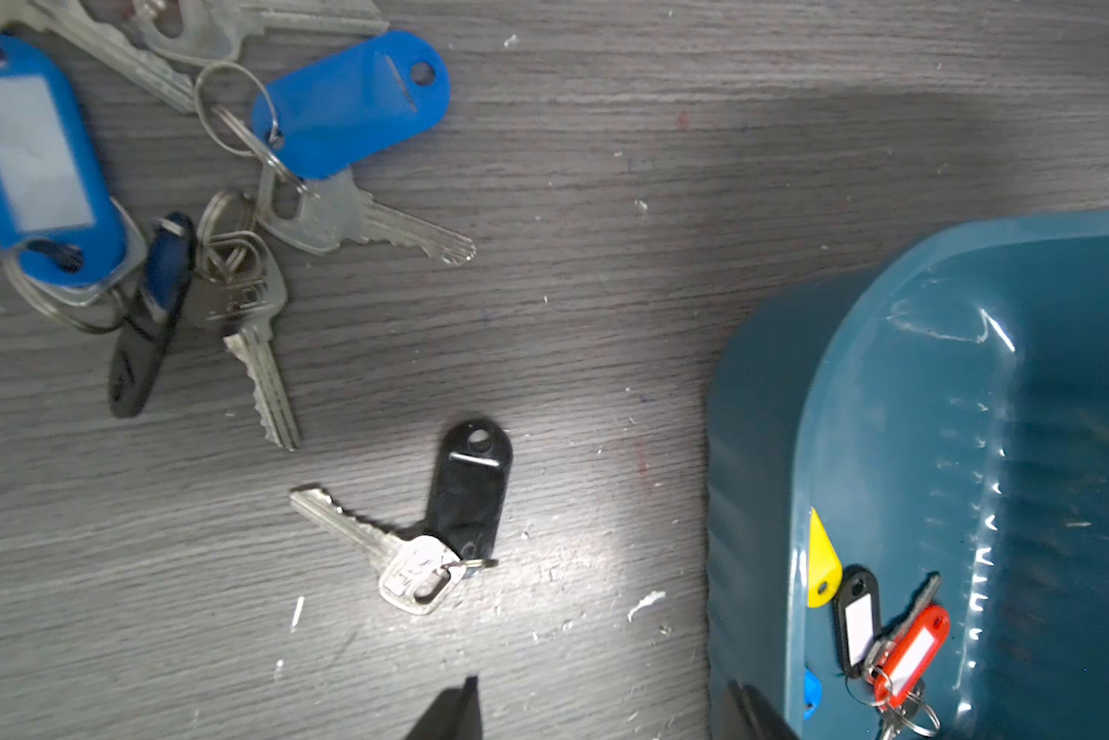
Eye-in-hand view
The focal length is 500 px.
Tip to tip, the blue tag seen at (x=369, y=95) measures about 44 millimeters.
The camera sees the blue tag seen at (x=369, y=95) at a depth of 125 millimeters.
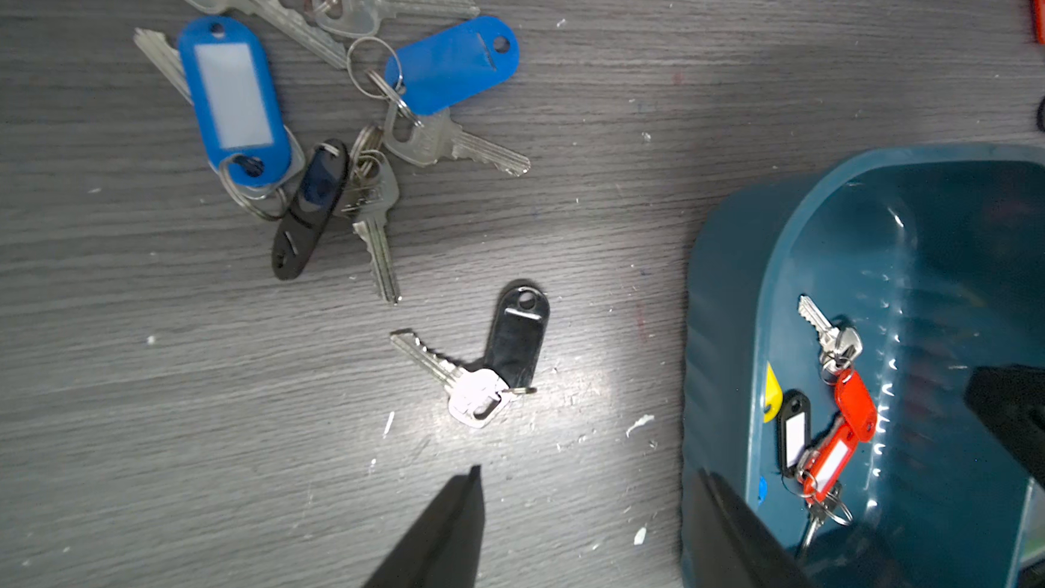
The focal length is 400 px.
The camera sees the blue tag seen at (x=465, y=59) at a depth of 145 millimeters.
